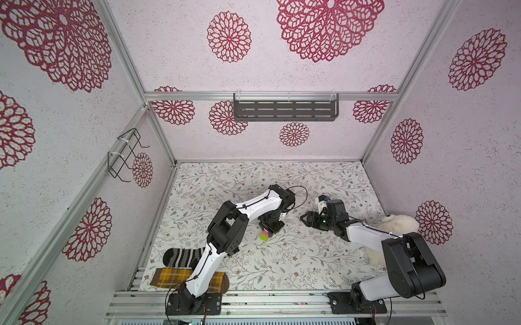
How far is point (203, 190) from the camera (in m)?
1.106
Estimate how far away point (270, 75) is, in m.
0.892
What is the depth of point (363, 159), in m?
1.261
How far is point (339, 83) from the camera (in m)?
0.922
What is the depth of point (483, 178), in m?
0.616
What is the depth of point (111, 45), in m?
0.764
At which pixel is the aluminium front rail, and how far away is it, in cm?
(147, 305), 76.7 cm
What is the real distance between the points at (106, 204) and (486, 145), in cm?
126.6
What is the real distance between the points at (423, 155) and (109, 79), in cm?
127.8
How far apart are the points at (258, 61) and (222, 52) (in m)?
0.152
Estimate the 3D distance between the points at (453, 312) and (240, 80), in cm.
121.4
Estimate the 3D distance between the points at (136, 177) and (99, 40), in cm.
52.8
